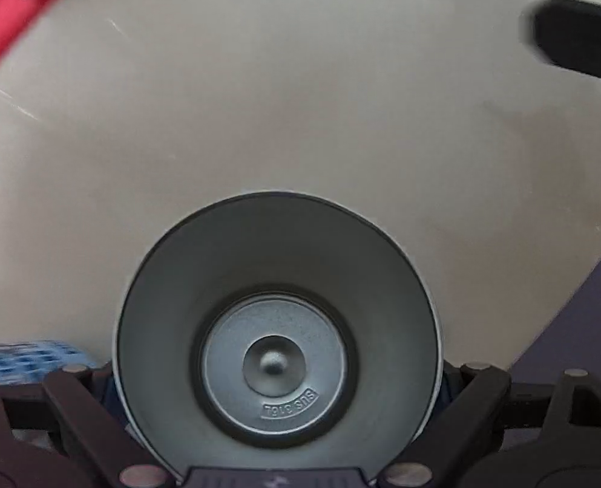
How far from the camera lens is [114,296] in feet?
0.801

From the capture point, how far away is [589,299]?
0.202 m

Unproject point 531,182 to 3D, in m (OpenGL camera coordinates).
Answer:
(0.122, 0.031, -0.215)

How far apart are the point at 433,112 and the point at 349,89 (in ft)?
0.154

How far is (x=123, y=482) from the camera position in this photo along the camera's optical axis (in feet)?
0.189

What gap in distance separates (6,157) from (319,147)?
0.224 meters

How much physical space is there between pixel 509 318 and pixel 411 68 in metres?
0.143

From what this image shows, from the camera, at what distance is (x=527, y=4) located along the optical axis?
0.735ft

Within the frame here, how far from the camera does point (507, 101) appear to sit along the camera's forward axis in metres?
0.221

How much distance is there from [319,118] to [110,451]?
20.4cm

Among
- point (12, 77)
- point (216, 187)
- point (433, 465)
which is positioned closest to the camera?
point (433, 465)

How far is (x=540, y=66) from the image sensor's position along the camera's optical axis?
220 mm

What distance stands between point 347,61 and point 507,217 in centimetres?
12.1

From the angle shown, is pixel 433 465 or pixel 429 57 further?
pixel 429 57

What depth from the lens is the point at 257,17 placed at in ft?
0.822

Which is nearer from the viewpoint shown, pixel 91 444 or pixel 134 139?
pixel 91 444

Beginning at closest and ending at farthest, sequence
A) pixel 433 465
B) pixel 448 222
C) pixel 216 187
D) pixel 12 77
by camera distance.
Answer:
pixel 433 465 < pixel 448 222 < pixel 216 187 < pixel 12 77

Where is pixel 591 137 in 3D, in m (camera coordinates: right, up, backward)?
(0.164, 0.058, -0.211)

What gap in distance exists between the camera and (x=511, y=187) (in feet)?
0.711

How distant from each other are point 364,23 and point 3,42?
0.939 feet

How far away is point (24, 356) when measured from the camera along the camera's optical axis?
0.635 ft

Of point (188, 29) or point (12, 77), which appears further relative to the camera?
point (12, 77)

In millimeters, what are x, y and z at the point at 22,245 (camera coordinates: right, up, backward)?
(-184, -2, -261)
